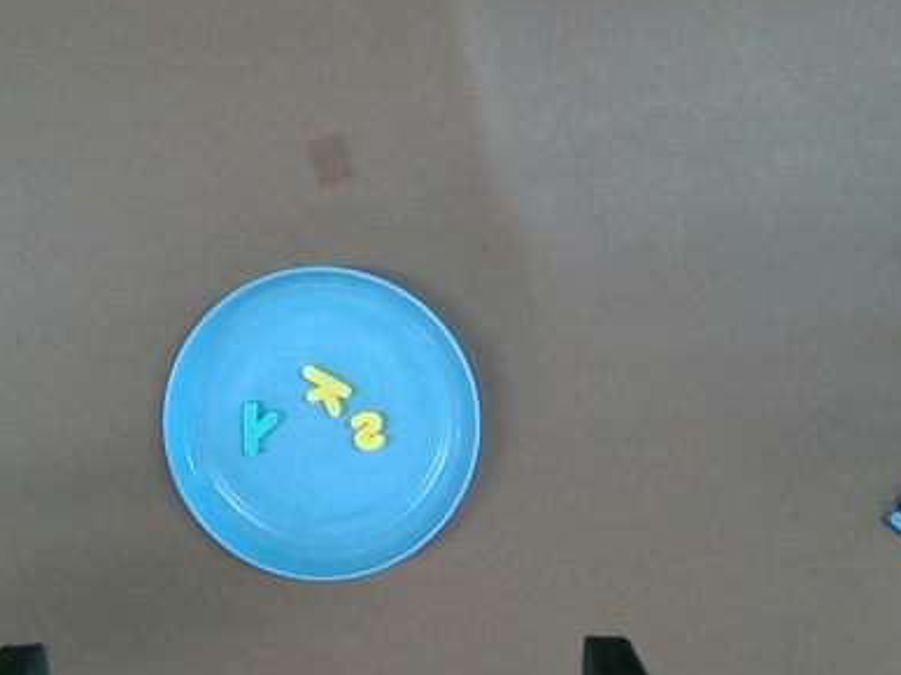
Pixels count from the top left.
Input: Teleop check — nudging the hand 30 cm forward, would it still be short of the blue plate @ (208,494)?
Output: yes
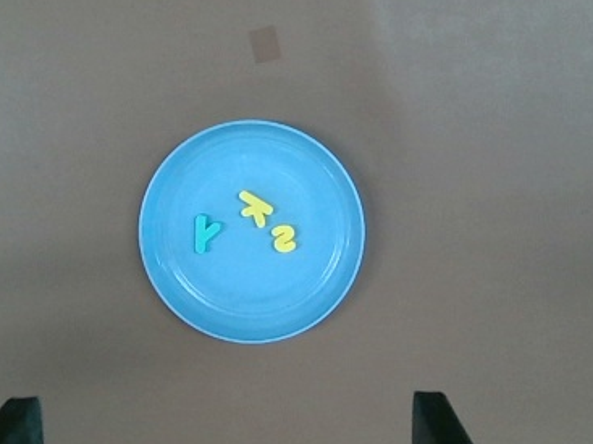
Input: Teleop check — nudging the hand 100 cm forward, would it still be short of the blue plate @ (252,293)?
Output: no
